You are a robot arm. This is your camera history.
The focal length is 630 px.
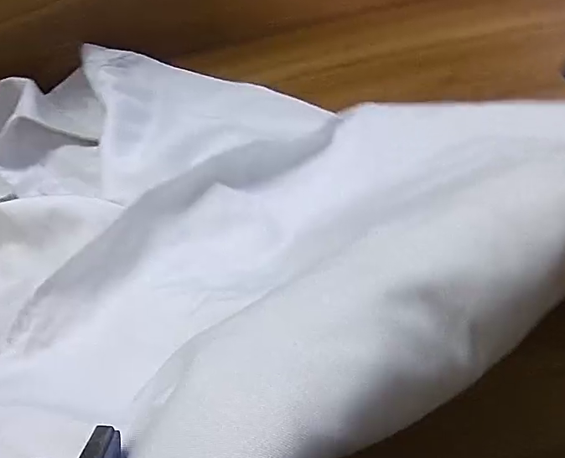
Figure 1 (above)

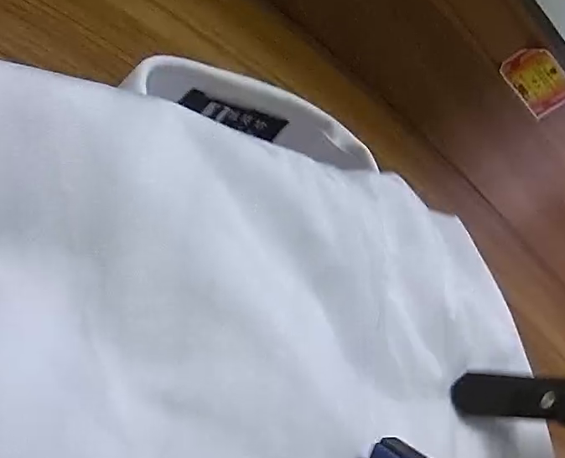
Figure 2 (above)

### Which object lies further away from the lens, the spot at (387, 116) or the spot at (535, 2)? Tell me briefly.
It would be the spot at (387, 116).

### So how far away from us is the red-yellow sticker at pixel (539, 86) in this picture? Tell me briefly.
It's about 0.442 m away.

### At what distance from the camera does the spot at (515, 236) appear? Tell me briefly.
0.563 m.

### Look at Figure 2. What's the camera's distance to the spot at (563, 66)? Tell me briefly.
That's 0.432 m.

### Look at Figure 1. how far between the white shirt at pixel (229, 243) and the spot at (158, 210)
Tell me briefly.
The distance is about 0.046 m.

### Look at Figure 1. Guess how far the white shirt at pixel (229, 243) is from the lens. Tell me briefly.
Depth: 0.255 m.

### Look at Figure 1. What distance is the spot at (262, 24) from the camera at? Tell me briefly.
Roughly 0.522 m from the viewpoint.

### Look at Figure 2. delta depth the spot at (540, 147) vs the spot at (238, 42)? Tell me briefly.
The spot at (540, 147) sits 0.126 m further back.

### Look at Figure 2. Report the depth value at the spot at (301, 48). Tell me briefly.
Approximately 0.416 m.

